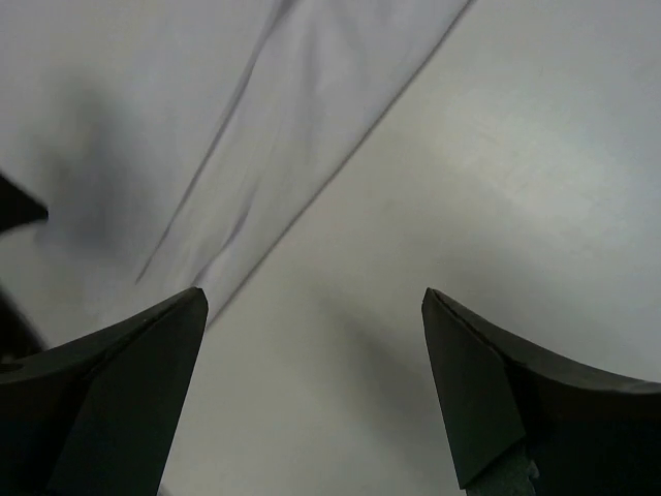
Along the gripper's axis, how far is the shirt at [310, 103] ahead of the jaws? No need to be exact.
8 inches along the approach axis.
Within 0.68 inches, is the end effector aimed at the shirt at [310, 103]? (yes/no)
No
